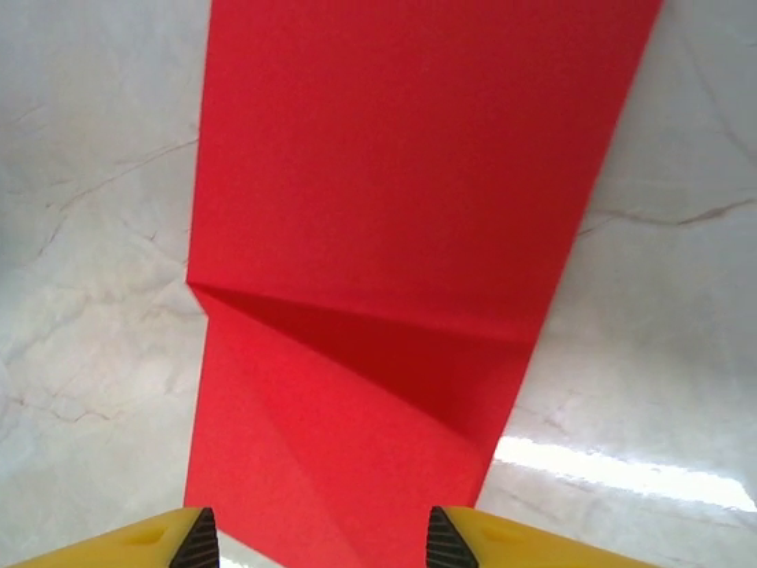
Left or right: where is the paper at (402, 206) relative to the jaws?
In this image, the paper sits on the gripper's right.
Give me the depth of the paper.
In this image, the depth of the paper is roughly 5.4 inches.
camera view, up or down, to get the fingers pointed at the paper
In my own camera frame, to point at the paper I have to go up.
